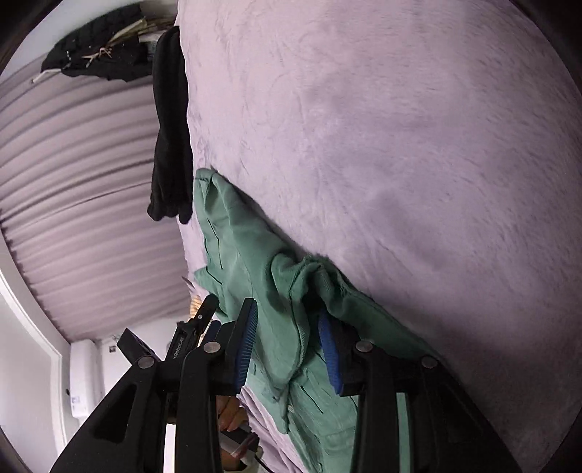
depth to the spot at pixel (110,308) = 164.6 cm.
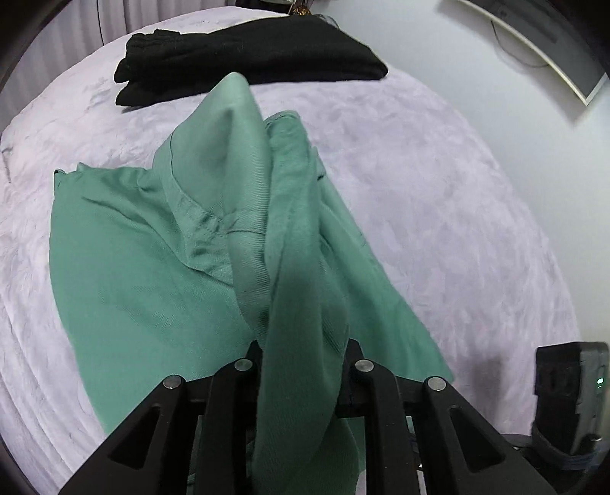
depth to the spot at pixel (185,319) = 13.9 cm.
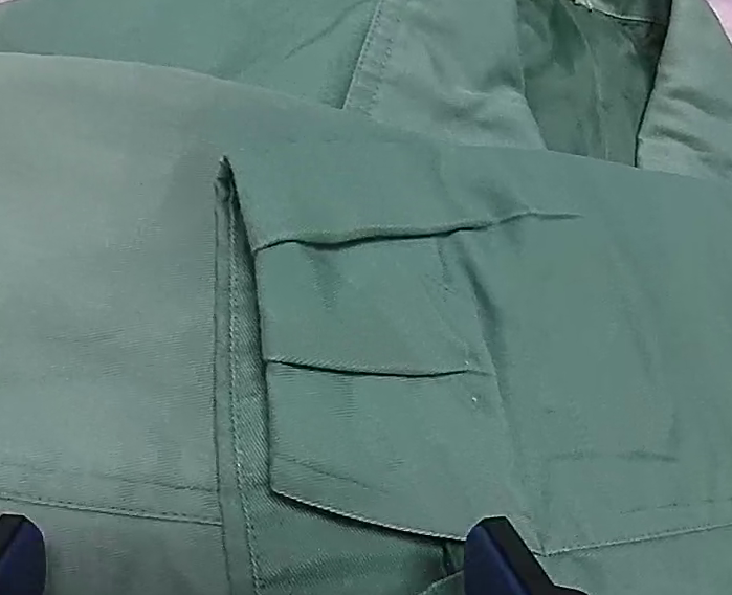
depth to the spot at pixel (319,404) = 14.3 cm.
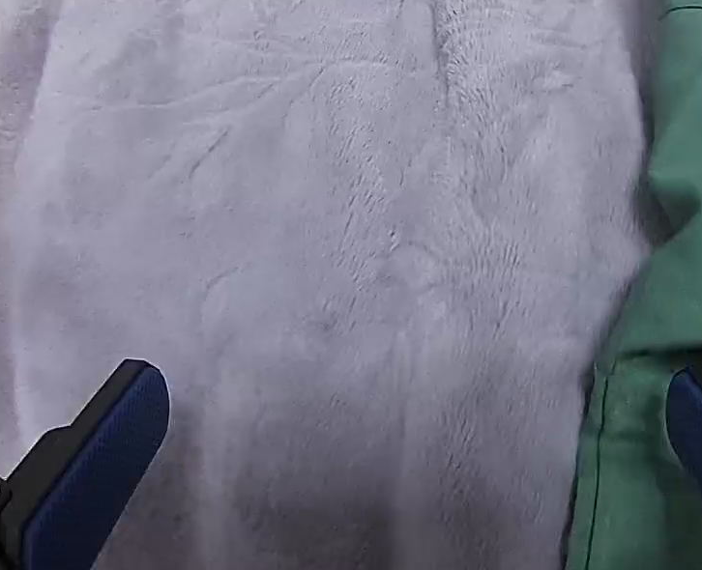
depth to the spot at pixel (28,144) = 17.2 cm.
